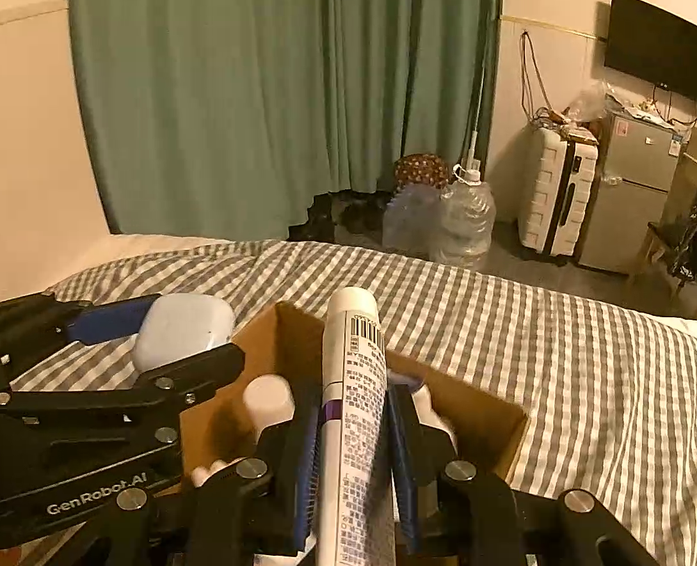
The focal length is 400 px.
the surface at (x=628, y=306) camera distance:
1.44 metres
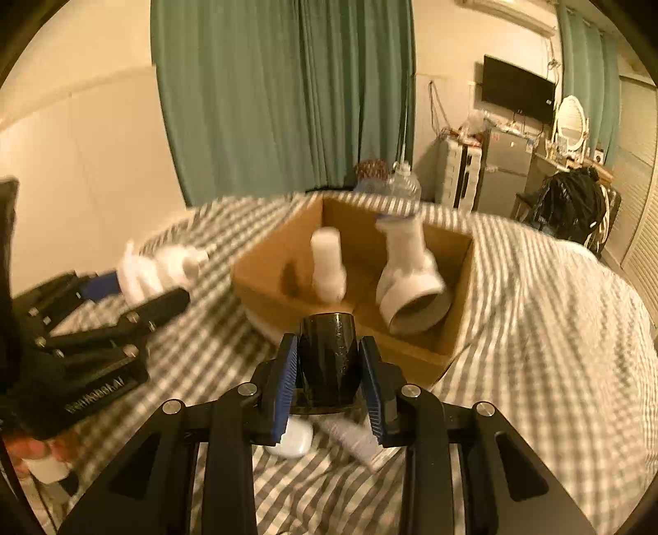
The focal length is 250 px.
the surface at (x=308, y=110) camera distance:
1.82 metres
